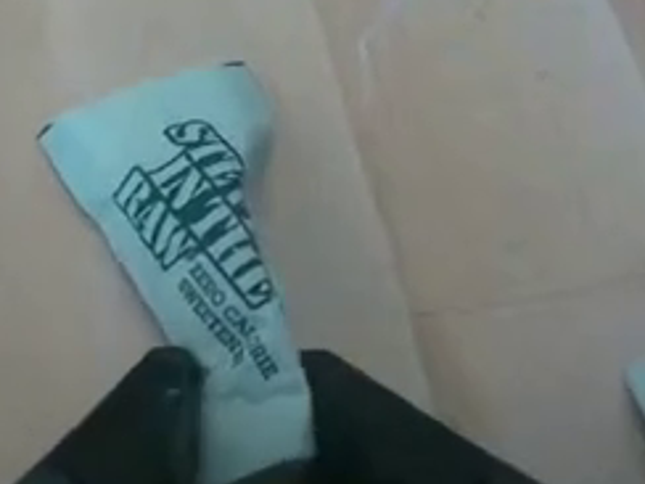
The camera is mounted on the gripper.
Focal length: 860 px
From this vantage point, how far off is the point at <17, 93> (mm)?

122

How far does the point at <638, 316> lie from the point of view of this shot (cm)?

13

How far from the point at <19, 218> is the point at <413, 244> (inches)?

2

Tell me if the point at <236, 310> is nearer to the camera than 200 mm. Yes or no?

yes

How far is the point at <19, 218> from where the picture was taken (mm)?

115

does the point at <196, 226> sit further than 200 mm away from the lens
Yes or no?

no

